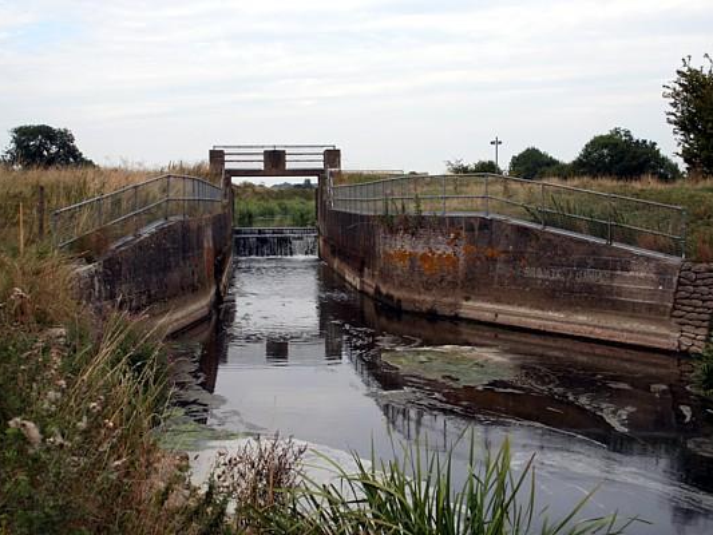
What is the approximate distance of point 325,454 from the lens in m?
9.59

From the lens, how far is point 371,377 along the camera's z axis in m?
14.0

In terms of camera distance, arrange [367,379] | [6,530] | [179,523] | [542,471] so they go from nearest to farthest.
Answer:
[6,530] → [179,523] → [542,471] → [367,379]

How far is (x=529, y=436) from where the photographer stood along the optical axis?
34.7 feet

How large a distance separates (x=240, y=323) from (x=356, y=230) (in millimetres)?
8077

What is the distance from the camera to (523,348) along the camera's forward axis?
16367 mm

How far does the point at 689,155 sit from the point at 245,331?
16.2 metres

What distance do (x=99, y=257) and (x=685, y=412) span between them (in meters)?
9.34

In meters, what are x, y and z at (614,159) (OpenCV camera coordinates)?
(15.05, -6.28, 50.54)

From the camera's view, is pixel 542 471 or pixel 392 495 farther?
pixel 542 471

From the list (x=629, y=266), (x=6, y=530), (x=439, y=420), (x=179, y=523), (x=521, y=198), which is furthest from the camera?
(x=521, y=198)

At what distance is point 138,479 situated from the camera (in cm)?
517

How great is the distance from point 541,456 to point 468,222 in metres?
10.7

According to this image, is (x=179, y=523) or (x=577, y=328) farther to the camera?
(x=577, y=328)

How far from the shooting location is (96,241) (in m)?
14.7

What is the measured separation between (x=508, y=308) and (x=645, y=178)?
33.3ft

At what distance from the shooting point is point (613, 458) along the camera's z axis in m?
9.85

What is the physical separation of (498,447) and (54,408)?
249 inches

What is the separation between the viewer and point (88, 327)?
361 inches

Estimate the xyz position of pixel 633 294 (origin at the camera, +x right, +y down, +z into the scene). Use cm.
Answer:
(519, 51, 1626)

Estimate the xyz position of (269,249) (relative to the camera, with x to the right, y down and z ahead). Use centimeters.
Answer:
(-436, -90, 4340)

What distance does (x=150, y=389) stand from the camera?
6.79m

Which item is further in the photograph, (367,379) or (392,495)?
(367,379)
